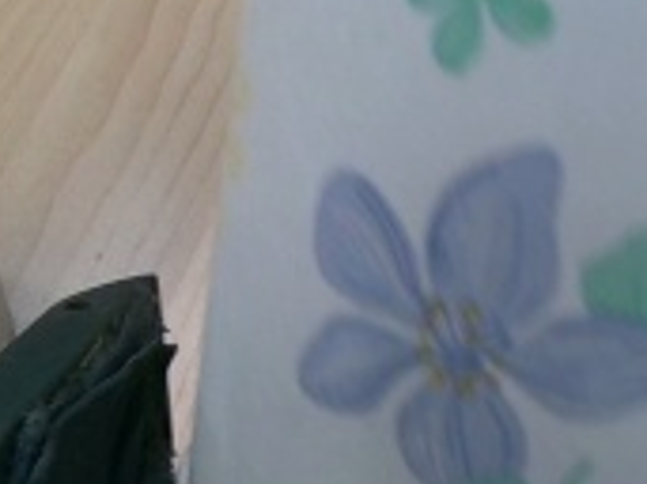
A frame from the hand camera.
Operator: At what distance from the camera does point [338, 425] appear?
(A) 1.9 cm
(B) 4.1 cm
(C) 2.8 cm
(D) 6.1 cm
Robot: (D) 6.1 cm
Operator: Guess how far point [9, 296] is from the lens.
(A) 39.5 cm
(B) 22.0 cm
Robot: (B) 22.0 cm
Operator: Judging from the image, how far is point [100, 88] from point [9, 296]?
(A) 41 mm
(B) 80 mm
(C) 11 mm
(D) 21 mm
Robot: (B) 80 mm
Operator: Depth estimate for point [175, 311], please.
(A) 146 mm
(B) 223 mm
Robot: (B) 223 mm
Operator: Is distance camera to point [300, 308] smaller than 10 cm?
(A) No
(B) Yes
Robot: (B) Yes
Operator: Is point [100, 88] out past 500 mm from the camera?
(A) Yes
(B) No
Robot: (B) No
